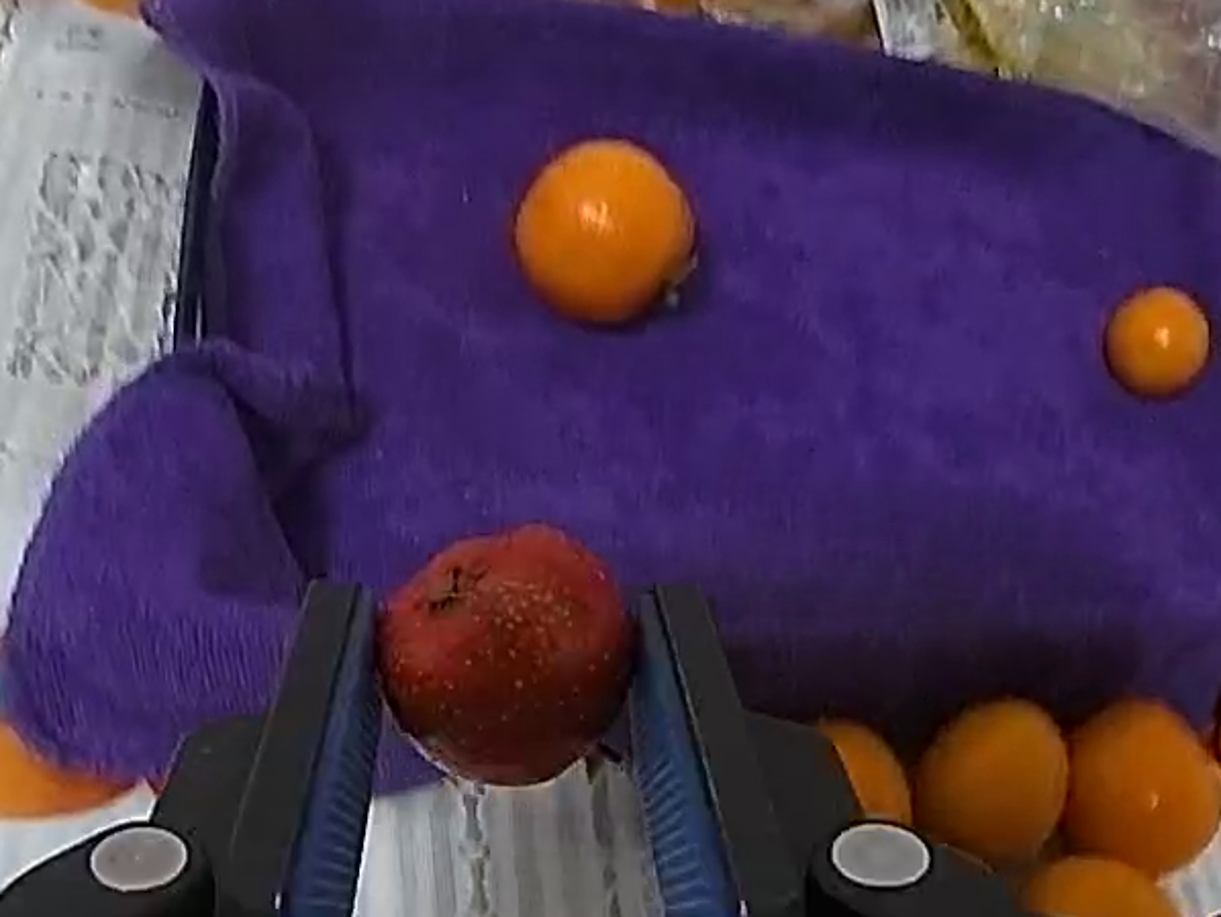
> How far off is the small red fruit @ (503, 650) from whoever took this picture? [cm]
It's roughly 10.7 centimeters from the lens.
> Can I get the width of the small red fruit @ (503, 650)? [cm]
Just about 2.4 centimeters.
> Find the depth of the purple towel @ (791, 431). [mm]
That's 300 millimeters.
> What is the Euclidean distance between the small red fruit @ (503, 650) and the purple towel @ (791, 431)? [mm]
It's about 206 millimeters.
